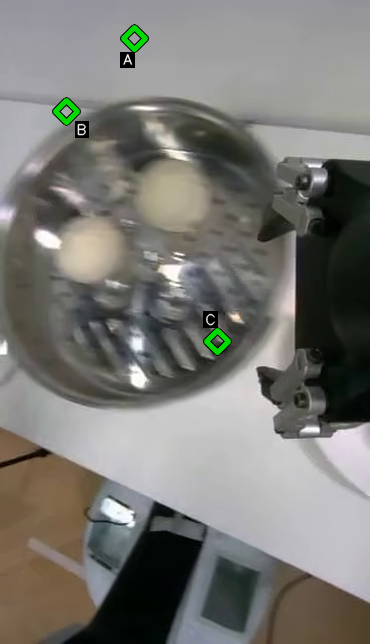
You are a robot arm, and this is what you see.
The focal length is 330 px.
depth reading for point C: 0.338 m
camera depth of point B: 0.620 m
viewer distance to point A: 0.454 m
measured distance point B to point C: 0.562 m
